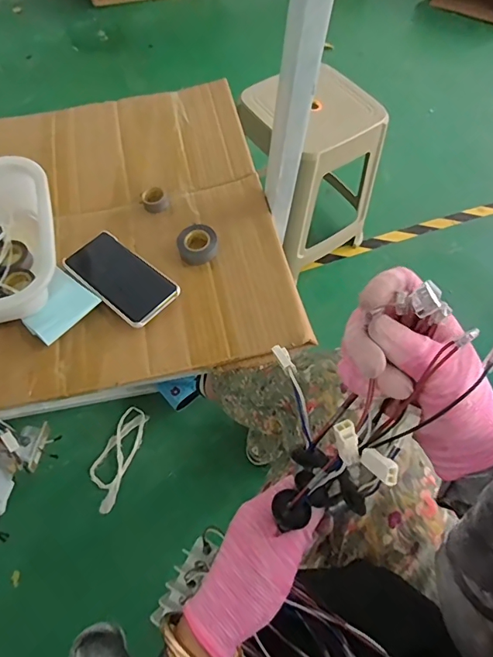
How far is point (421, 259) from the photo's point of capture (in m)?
1.403

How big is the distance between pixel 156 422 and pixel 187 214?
631mm

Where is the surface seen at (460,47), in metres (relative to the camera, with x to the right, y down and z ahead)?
(0.905, -1.195, 1.841)

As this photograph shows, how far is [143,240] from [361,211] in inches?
32.86

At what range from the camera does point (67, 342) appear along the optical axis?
56.2 cm

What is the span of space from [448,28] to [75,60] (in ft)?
5.210

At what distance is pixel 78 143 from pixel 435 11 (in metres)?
1.987

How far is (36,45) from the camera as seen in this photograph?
5.597 ft

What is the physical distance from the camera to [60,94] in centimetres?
164.0

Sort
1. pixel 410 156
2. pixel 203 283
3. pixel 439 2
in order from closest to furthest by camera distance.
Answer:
1. pixel 203 283
2. pixel 410 156
3. pixel 439 2

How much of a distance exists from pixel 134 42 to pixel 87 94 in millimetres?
346

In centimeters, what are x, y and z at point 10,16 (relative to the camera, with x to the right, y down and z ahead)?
(-96.2, -127.2, 172.8)

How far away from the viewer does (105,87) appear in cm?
167.1

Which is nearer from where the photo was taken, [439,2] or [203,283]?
[203,283]

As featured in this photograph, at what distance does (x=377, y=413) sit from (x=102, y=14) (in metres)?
2.147

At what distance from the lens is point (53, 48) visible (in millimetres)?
1707

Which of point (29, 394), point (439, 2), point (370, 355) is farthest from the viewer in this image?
point (439, 2)

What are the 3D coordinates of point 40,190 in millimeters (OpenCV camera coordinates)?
(-269, -181, 571)

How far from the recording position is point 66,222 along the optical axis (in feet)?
2.128

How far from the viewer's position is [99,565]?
840mm

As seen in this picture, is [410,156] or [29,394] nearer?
[29,394]

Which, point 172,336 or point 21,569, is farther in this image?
point 21,569

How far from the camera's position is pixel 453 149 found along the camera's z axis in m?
1.741
